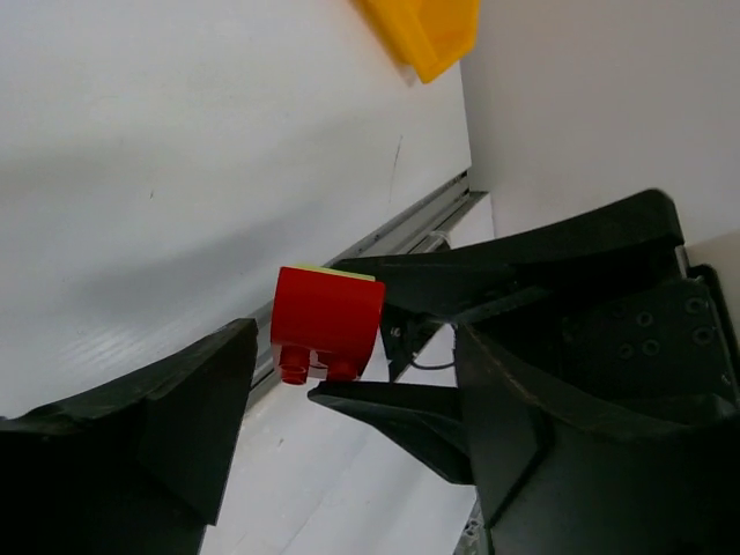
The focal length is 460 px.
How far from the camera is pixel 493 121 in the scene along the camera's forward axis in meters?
0.728

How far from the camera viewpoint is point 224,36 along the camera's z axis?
1.066 ft

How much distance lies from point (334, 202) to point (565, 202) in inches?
17.61

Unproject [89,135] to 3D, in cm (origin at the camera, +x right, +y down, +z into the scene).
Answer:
(-15.7, -8.2, 25.2)

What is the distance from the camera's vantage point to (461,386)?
0.130m

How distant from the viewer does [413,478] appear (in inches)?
24.21

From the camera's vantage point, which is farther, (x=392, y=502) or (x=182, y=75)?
(x=392, y=502)

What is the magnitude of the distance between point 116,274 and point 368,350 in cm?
20.0

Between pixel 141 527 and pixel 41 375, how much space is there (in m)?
0.209

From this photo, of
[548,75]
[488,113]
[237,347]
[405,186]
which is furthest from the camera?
[488,113]

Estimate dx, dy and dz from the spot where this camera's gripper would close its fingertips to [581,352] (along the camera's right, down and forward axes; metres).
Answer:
(0.083, 0.009, 0.016)

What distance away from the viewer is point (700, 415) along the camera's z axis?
4.79 inches

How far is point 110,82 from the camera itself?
26.0cm

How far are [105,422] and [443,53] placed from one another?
1.776 ft

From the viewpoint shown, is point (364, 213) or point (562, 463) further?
point (364, 213)

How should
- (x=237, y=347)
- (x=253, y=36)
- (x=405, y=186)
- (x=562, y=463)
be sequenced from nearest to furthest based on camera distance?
(x=562, y=463), (x=237, y=347), (x=253, y=36), (x=405, y=186)

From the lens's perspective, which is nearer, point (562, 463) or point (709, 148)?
point (562, 463)

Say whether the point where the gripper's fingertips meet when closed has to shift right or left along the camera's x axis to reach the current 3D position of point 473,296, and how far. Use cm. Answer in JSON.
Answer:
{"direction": "right", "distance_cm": 4.9}

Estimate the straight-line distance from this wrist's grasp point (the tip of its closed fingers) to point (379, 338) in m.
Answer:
0.360

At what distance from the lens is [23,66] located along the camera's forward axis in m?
0.225

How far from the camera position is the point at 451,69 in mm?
650

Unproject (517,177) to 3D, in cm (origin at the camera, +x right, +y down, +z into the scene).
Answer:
(24.2, -17.2, 74.5)

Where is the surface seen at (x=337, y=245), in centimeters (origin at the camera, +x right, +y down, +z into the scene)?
(-3.3, -3.6, 44.9)

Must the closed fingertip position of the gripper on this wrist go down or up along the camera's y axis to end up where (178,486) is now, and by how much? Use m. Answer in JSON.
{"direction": "down", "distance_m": 0.025}

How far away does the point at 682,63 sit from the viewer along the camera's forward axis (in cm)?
57.2

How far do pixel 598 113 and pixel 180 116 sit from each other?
0.585 m

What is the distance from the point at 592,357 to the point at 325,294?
0.099 m
